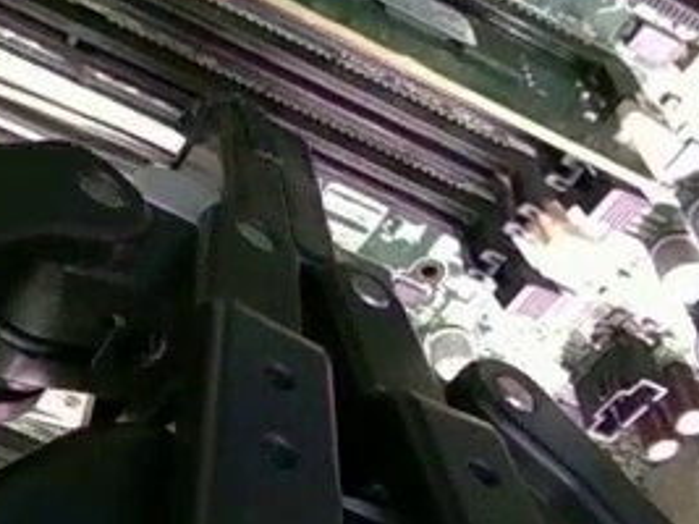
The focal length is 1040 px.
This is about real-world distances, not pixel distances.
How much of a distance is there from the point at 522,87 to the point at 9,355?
74mm

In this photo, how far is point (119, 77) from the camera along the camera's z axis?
0.157 metres

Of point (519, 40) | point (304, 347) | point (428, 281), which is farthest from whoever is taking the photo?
point (428, 281)

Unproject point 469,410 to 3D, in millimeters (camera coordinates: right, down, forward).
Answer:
(13, 17, 124)

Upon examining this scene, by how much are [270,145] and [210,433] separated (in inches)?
2.87

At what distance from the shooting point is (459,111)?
0.164 m

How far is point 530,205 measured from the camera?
0.533 ft

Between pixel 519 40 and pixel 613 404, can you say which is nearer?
pixel 519 40

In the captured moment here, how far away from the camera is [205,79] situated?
0.159 meters

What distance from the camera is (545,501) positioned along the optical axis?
0.385 feet

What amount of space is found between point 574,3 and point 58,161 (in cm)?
8.4

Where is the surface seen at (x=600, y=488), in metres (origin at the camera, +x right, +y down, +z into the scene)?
(0.026, 0.024, 0.117)

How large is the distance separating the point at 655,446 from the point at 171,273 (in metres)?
0.116

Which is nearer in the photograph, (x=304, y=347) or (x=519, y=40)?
(x=304, y=347)

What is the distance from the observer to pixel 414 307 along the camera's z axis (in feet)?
0.631

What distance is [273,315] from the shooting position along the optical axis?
0.107m

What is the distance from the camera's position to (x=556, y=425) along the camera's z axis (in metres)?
0.125

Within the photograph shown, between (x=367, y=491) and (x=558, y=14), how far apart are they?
0.283 feet

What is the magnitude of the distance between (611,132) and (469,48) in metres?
0.023

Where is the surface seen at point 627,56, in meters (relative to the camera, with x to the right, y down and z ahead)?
(0.041, -0.031, 0.163)

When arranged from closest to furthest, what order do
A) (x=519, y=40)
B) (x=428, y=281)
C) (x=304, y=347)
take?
(x=304, y=347), (x=519, y=40), (x=428, y=281)

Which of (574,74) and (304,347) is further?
(574,74)

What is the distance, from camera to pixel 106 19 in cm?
15.5
